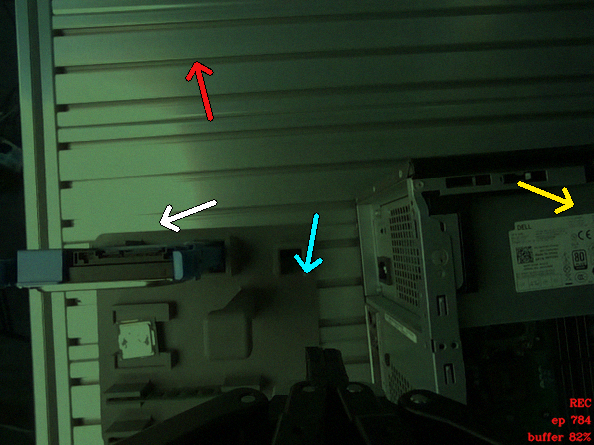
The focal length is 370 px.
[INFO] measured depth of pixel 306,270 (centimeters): 33.2
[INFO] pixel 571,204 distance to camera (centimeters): 22.2
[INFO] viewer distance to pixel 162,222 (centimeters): 37.3
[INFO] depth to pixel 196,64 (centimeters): 37.9
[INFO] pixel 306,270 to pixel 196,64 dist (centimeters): 24.1
